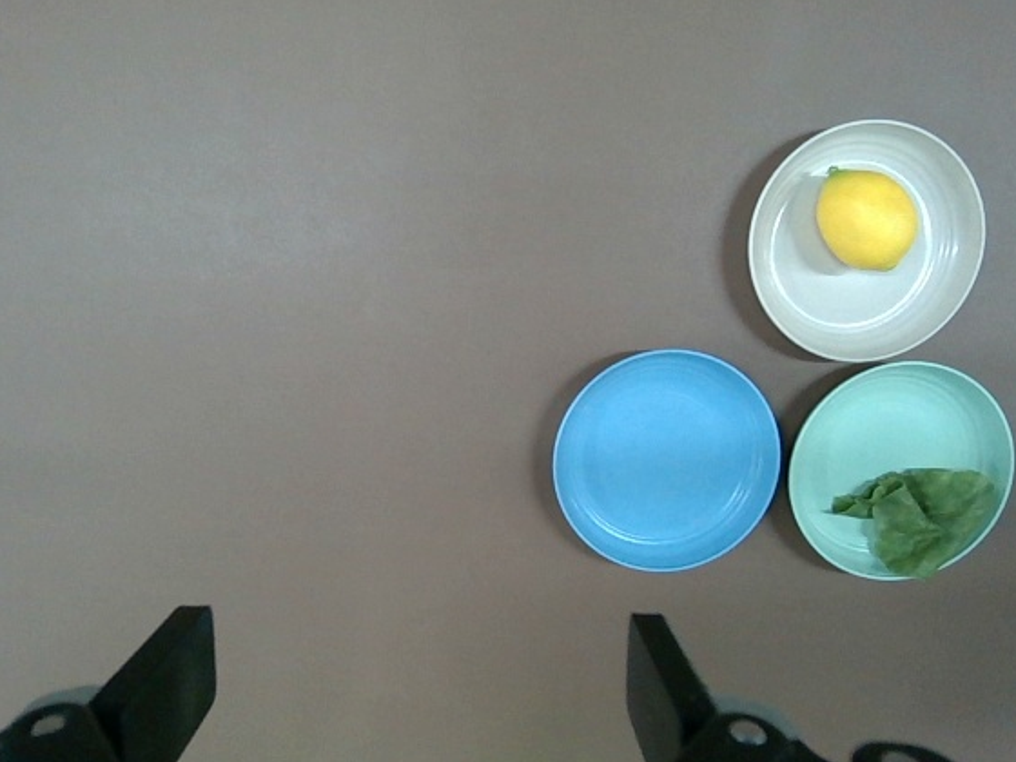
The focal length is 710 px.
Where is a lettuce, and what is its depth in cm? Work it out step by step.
Location: (929, 510)
Edges: (870, 551), (954, 470)
Span in pixels = √((954 − 870)² + (551 − 470)²) = 117 px
Physical span ≈ 10.3 cm
Distance from the camera = focal length × physical span / span in pixels = 710 × 10.3 / 117 = 62.5 cm
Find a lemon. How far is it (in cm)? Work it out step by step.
Location: (866, 214)
Edges: (862, 269), (871, 171)
Span in pixels = √((871 − 862)² + (269 − 171)²) = 98 px
Physical span ≈ 7.6 cm
Distance from the camera = focal length × physical span / span in pixels = 710 × 7.6 / 98 = 55.1 cm
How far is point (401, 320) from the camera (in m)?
0.611
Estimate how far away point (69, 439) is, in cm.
62.5
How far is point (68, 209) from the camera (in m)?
0.593
